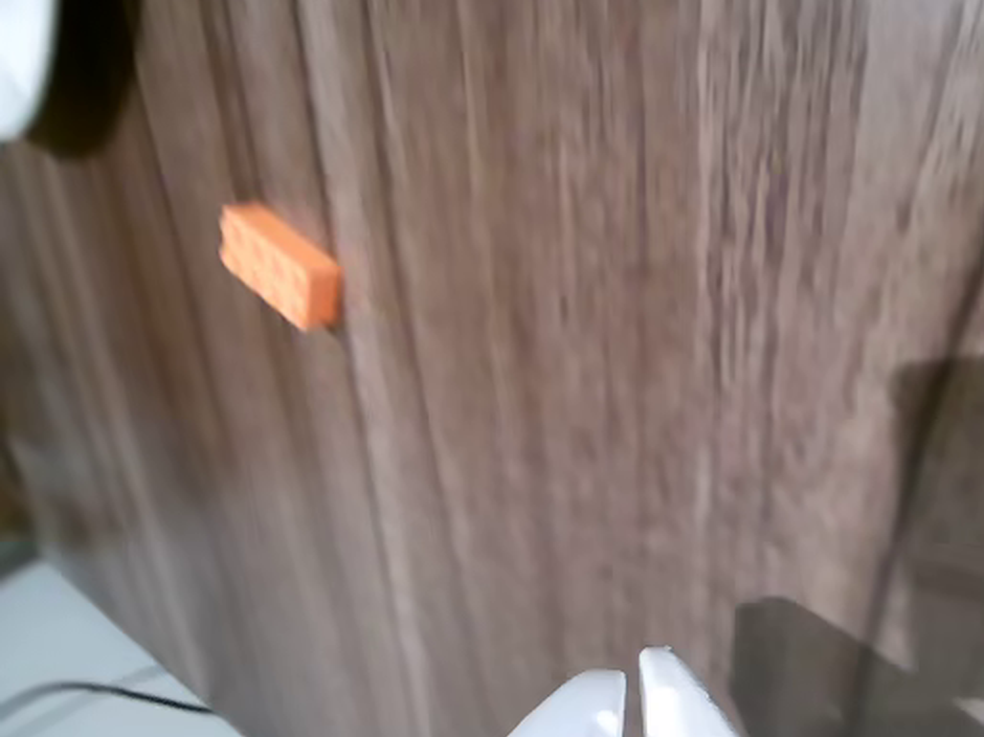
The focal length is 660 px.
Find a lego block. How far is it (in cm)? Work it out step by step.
Pixel: (280, 268)
Edge pixels: (221, 216), (339, 313)
Size in the image = √((339 - 221)² + (313 - 216)²) = 153 px
True size ≈ 4.1 cm
Depth = focal length · true size / size in the image = 660 · 4.1 / 153 = 17.7 cm
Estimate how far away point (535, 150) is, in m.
0.12
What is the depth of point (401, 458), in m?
0.18
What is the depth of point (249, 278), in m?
0.18
